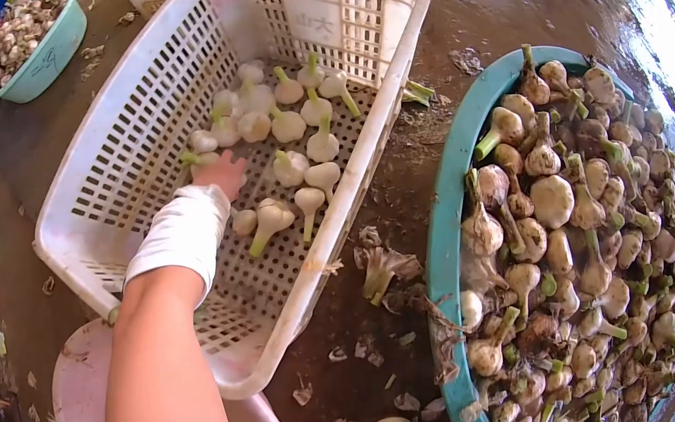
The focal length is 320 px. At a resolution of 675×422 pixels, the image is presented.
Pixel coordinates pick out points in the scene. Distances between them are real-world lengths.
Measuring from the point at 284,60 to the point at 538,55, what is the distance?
1.619 feet

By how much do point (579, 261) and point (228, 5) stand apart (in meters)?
0.699

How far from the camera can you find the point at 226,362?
0.911 ft

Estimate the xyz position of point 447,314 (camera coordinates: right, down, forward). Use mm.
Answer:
(122, 109, 315)

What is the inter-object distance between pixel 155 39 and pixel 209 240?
0.311 meters

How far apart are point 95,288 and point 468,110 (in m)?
0.495

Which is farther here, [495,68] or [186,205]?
[495,68]

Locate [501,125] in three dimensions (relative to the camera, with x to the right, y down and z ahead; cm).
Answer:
(22.7, -11.8, 37.9)

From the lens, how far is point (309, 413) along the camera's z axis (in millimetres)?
478

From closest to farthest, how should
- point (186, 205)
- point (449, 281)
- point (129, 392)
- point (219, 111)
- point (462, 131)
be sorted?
point (129, 392) → point (186, 205) → point (449, 281) → point (462, 131) → point (219, 111)

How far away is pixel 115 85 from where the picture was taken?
0.319m

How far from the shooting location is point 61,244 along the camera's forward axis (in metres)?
0.293

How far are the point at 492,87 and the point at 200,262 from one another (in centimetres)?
42.2

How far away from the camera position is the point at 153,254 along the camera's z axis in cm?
22.8

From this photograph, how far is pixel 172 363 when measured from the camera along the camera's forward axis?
15.7cm

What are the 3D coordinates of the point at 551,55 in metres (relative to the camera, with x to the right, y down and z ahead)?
(0.383, -0.272, 0.406)

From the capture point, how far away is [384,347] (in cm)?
50.2

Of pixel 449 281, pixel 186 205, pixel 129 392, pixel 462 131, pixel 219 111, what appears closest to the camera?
pixel 129 392

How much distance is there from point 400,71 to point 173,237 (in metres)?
0.264

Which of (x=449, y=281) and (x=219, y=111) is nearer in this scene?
(x=449, y=281)

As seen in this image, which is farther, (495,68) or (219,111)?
(219,111)

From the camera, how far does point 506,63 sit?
399 mm

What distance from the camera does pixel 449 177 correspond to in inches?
13.70
